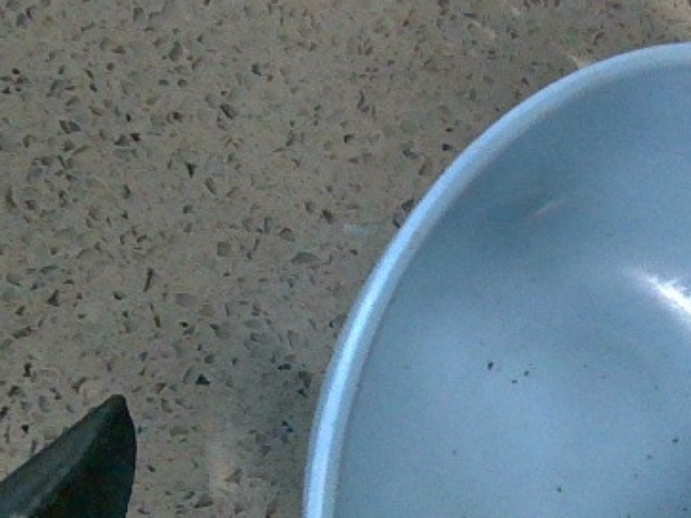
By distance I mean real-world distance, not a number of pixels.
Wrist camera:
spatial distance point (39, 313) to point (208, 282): 2.9 cm
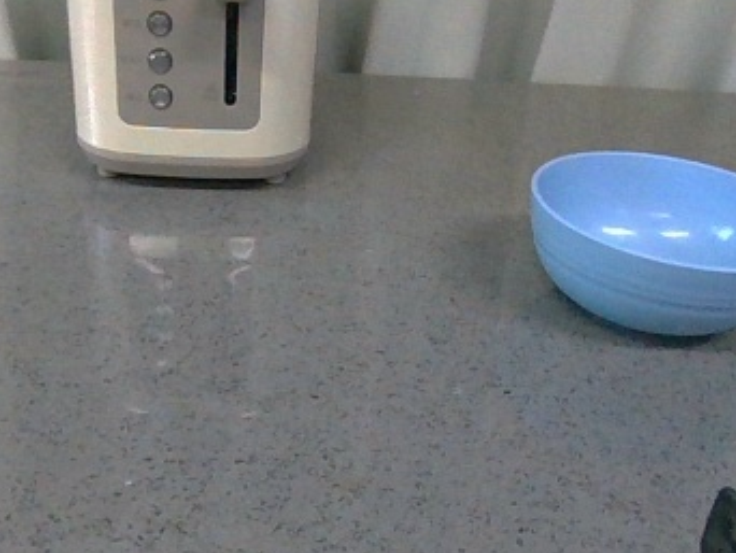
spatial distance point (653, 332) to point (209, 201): 26.8 cm
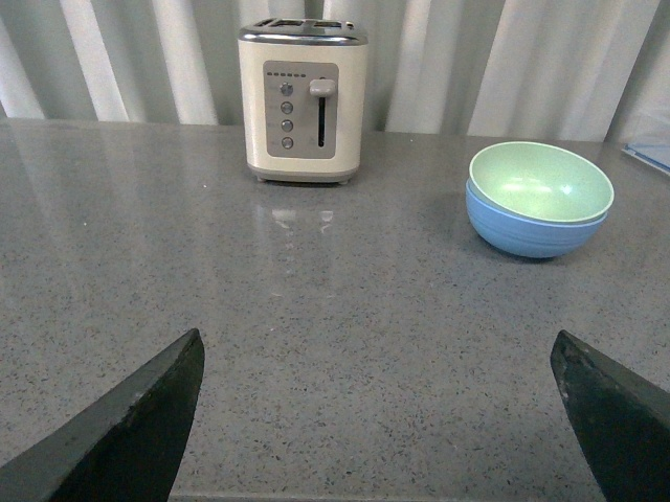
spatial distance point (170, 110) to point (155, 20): 15.2 cm
